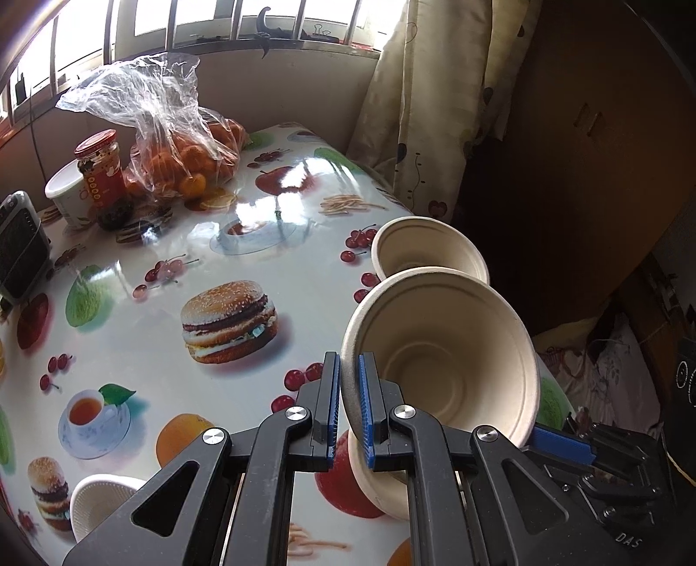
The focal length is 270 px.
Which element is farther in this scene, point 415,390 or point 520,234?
point 520,234

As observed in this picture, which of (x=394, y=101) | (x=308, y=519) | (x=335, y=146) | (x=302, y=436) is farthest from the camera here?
(x=335, y=146)

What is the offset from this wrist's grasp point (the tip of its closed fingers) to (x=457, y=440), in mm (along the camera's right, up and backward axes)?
(37, -14, 57)

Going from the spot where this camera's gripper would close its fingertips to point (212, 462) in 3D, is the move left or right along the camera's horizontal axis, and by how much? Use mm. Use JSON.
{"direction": "left", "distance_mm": 37}

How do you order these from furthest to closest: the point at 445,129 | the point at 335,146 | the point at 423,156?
the point at 335,146 → the point at 423,156 → the point at 445,129

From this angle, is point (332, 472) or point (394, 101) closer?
point (332, 472)

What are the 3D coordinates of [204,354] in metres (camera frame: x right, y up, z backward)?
(-0.128, -0.054, -0.213)

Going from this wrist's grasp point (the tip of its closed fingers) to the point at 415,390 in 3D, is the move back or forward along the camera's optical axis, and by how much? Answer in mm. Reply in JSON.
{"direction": "forward", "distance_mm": 40}

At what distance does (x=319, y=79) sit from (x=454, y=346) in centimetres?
64.7

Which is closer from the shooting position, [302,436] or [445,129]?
[302,436]

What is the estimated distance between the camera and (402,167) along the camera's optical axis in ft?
1.62

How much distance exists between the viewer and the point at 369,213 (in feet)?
1.19

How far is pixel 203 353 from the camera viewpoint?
213 millimetres

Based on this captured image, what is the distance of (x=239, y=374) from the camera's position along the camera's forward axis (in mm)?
211

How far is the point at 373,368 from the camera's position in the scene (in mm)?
109

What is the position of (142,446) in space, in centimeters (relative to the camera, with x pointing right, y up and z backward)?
(-17.2, -12.8, -14.9)

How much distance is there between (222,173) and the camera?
33.5cm

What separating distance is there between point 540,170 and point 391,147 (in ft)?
1.66

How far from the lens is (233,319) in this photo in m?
0.24

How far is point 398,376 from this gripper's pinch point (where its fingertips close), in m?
0.06

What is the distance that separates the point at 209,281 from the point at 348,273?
0.502 ft

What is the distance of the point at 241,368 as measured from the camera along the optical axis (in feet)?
0.71

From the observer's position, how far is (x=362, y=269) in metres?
0.31

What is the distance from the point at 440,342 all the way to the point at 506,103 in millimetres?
912

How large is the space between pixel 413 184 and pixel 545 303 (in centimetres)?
67.9

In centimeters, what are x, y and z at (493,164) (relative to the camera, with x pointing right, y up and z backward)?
(51.2, 45.2, -76.4)

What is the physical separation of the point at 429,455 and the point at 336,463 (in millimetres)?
157
